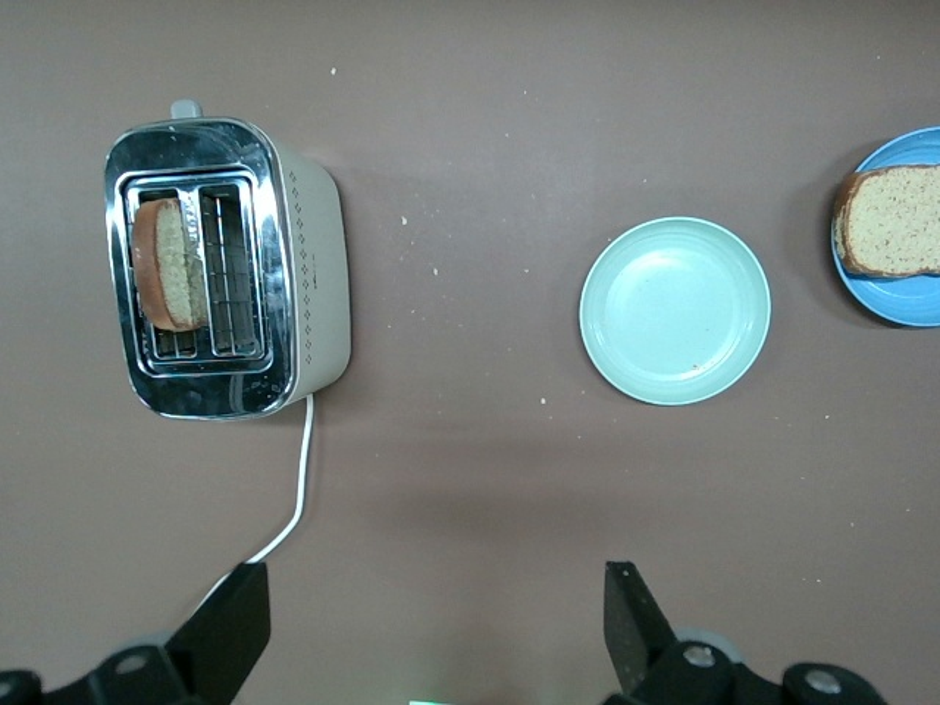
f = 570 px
the slice at pixel 168,265 left-right offset from the gripper axis: 22.4 cm to the left.
forward gap from the fingertips along the gripper's axis to the slice at pixel 168,265: 27.6 cm.
Up/down to aim the fingers at the slice at pixel 168,265 (camera frame): Up.
